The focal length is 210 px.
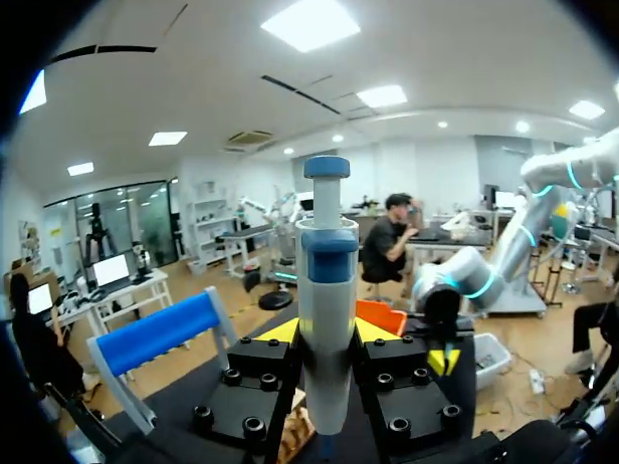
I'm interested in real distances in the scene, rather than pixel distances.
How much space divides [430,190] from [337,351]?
5318mm

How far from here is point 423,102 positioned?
2.614 meters

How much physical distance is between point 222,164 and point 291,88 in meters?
3.231

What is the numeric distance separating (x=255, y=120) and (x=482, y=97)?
3664 millimetres

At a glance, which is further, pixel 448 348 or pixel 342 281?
pixel 448 348

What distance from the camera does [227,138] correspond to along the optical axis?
372.5 cm

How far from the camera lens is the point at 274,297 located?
1.828m

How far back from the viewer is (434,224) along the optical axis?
2.179 meters

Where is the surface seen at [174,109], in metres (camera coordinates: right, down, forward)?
(-1.798, -1.604, 2.040)

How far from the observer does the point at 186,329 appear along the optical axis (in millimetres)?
316

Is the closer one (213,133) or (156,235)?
(213,133)

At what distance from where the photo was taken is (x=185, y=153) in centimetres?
390.7

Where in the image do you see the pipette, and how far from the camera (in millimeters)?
[327, 291], 79 millimeters

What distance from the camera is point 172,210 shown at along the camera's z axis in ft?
16.400

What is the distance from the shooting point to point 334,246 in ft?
0.243

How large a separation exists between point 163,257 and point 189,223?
5.204 ft

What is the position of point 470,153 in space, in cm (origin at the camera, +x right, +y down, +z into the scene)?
(372.1, -191.9, 370.1)
